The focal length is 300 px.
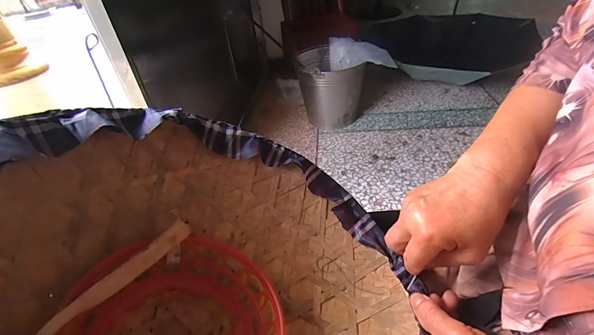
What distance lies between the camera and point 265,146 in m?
0.39

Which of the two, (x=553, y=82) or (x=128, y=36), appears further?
(x=128, y=36)

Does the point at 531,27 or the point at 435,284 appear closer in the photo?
the point at 435,284

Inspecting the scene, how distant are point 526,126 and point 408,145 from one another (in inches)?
37.75

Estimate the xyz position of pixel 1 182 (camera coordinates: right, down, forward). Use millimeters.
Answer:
(-243, 12, 250)

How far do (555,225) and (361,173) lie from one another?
919 millimetres

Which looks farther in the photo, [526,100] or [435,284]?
[435,284]

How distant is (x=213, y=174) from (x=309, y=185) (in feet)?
0.40

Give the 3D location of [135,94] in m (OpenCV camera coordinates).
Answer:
(-0.403, -0.183, 0.759)

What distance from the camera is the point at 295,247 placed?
0.37 metres

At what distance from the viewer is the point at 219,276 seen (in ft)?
1.14

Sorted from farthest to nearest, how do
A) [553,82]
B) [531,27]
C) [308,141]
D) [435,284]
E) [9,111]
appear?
[9,111] > [531,27] > [308,141] > [435,284] > [553,82]

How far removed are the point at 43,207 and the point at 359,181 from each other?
924mm

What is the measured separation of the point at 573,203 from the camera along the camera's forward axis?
187 mm

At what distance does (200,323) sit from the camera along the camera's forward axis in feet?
1.11

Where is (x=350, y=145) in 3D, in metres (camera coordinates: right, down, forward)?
(0.222, -0.089, 1.253)

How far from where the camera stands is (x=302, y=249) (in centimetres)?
36.6

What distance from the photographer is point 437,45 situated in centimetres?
173.7

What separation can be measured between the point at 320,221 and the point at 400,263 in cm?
10.2

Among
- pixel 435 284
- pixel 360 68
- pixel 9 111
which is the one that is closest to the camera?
pixel 435 284

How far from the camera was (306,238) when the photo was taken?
0.37 m

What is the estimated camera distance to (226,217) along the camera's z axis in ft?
1.22

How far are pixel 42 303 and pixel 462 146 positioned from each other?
127.6 cm
